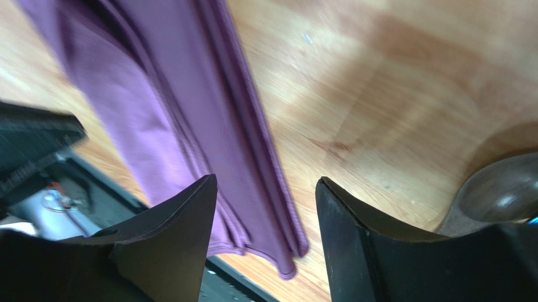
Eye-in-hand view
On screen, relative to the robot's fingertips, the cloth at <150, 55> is higher.
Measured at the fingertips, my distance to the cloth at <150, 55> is 12 centimetres.
